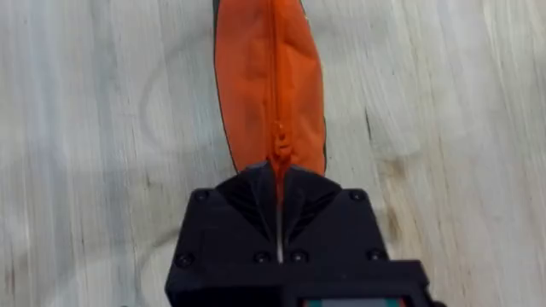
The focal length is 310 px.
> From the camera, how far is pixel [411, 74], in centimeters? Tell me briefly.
Relative to the camera, pixel [411, 74] sits at a depth of 30.4 cm.
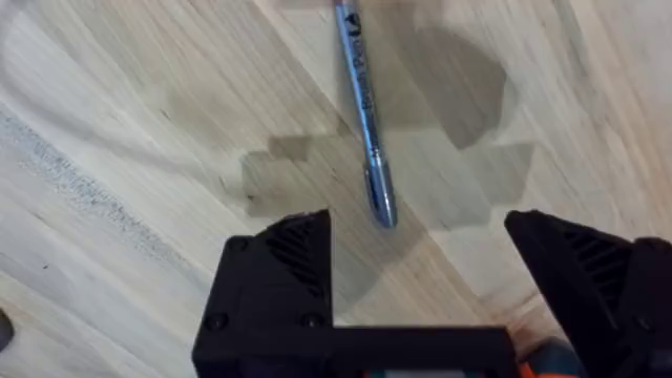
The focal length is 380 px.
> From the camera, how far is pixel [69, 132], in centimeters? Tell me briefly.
Relative to the camera, pixel [69, 132] sits at a depth of 20.9 cm.
